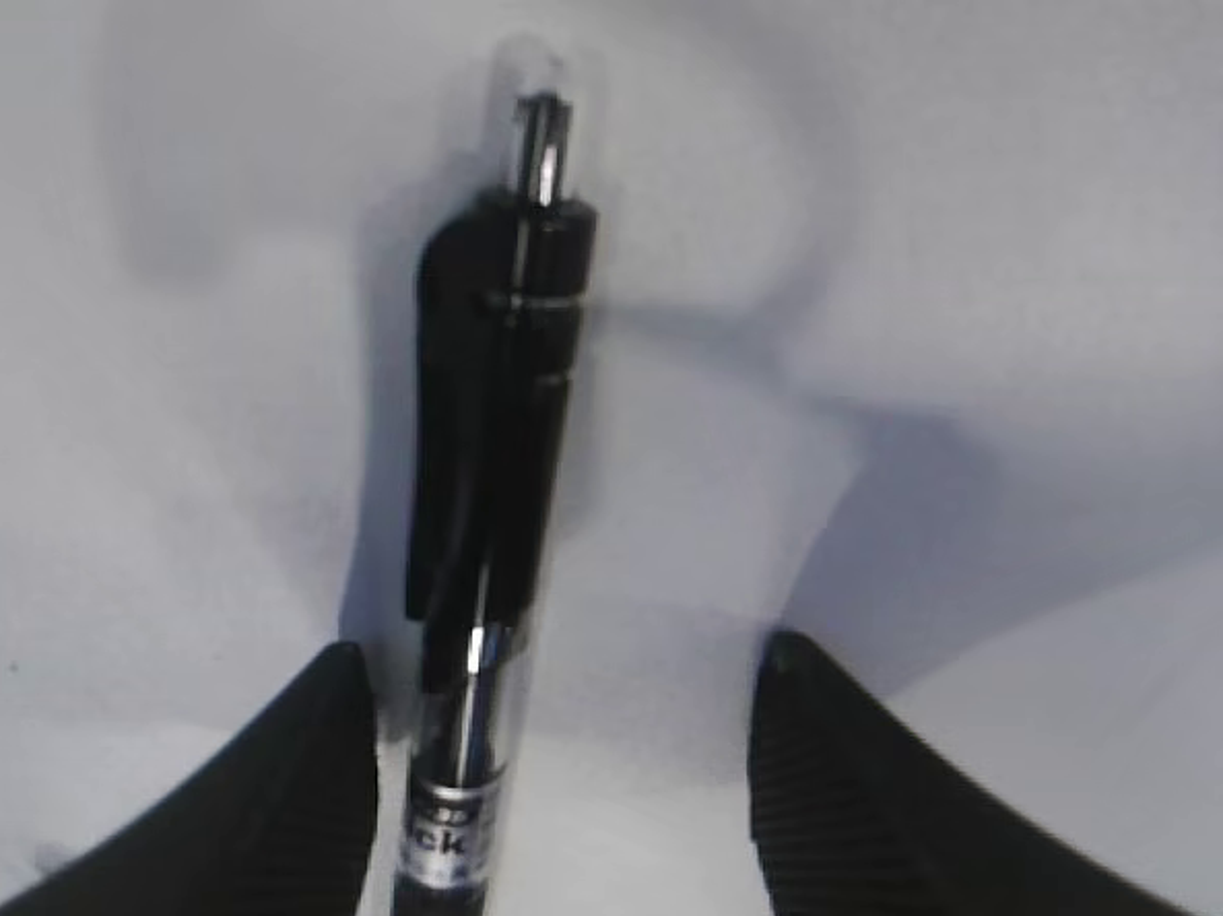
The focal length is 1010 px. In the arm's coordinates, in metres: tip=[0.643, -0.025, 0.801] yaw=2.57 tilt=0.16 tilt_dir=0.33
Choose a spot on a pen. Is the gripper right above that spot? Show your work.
Pen: at (502, 277)
Going straight down, the gripper lands at: (556, 668)
Gap right in the image ≈ -0.006 m
Gap up in the image ≈ 0.051 m
Image right, in the arm's axes = (cos(yaw), sin(yaw)) = (cos(2.57), sin(2.57)) = (-0.841, 0.541)
Image up, in the arm's axes = (-sin(yaw), cos(yaw)) = (-0.541, -0.841)
Move = gap right × image right + gap up × image up = -0.006 × (-0.841, 0.541) + 0.051 × (-0.541, -0.841) = (-0.023, -0.046) m
New position = tip + move = (0.643, -0.025) + (-0.023, -0.046) = (0.620, -0.071) m
Distance to move = √((-0.023)² + (-0.046)²) = 0.051 m
Lined up (within 0.02 m)? 0.051 ≥ 0.02, so no
